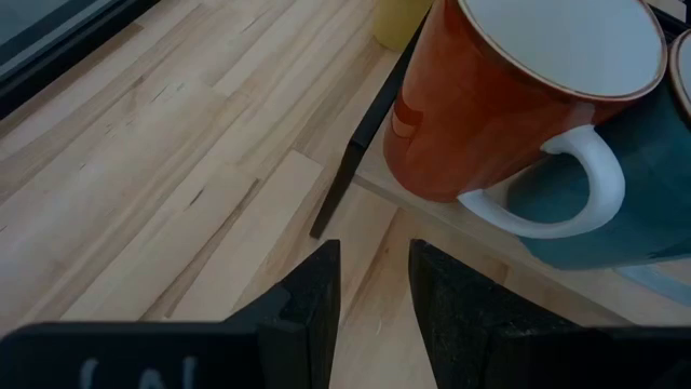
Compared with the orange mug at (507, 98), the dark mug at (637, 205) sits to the right in the photo.
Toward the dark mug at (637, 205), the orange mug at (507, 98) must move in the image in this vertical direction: down.
